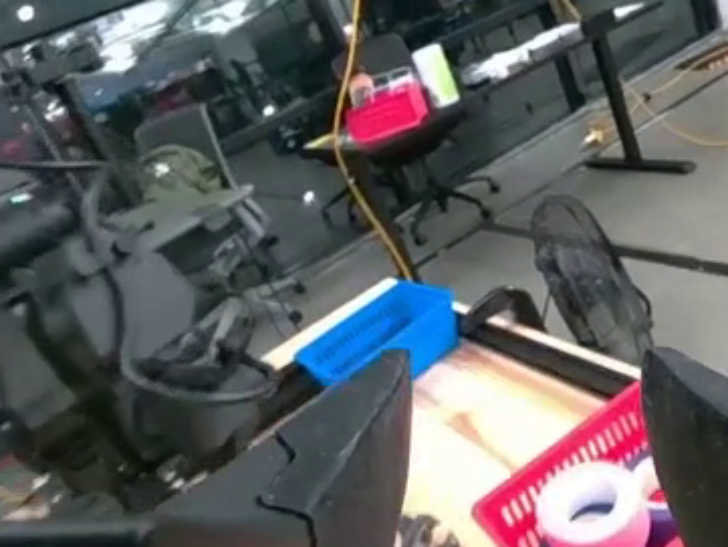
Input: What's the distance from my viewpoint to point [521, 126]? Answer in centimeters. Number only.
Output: 477
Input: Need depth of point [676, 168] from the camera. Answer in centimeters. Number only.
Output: 307
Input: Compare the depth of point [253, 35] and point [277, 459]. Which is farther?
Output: point [253, 35]
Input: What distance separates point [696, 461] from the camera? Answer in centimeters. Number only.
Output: 8
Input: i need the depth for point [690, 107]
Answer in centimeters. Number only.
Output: 383
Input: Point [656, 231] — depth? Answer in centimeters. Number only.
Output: 265
